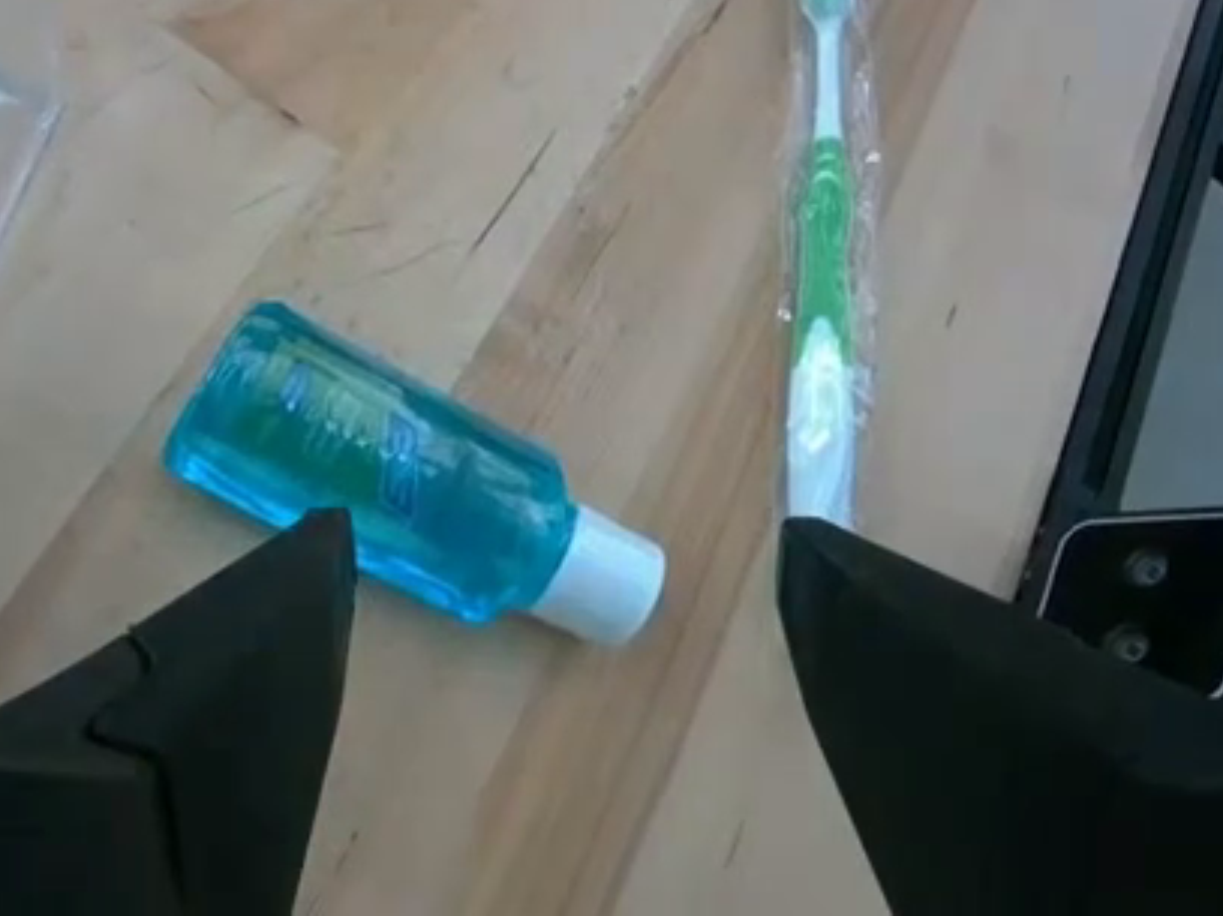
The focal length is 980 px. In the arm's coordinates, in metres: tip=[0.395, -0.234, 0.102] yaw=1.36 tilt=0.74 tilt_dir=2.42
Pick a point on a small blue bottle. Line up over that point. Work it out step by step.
Small blue bottle: pixel (308, 430)
Where the gripper would land: (374, 595)
Gap right in the image ≈ -0.015 m
Gap up in the image ≈ 0.026 m
Image right, in the arm's axes = (cos(yaw), sin(yaw)) = (cos(1.36), sin(1.36)) = (0.209, 0.978)
Image up, in the arm's axes = (-sin(yaw), cos(yaw)) = (-0.978, 0.209)
Move = gap right * image right + gap up * image up = -0.015 * (0.209, 0.978) + 0.026 * (-0.978, 0.209) = (-0.029, -0.009) m
New position = tip + move = (0.395, -0.234) + (-0.029, -0.009) = (0.366, -0.243) m
Distance to move = sqrt((-0.029)^2 + (-0.009)^2) = 0.030 m
Lined up before the move (within 0.02 m)? 0.030 >= 0.02, so no
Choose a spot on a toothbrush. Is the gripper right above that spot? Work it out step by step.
Toothbrush: pixel (821, 433)
Where the gripper would land: (374, 595)
Gap right in the image ≈ 0.097 m
Gap up in the image ≈ 0.036 m
Image right, in the arm's axes = (cos(yaw), sin(yaw)) = (cos(1.36), sin(1.36)) = (0.209, 0.978)
Image up, in the arm's axes = (-sin(yaw), cos(yaw)) = (-0.978, 0.209)
Move = gap right * image right + gap up * image up = 0.097 * (0.209, 0.978) + 0.036 * (-0.978, 0.209) = (-0.015, 0.102) m
New position = tip + move = (0.395, -0.234) + (-0.015, 0.102) = (0.380, -0.132) m
Distance to move = sqrt((-0.015)^2 + 0.102^2) = 0.103 m
Lined up (within 0.02 m)? 0.103 >= 0.02, so no
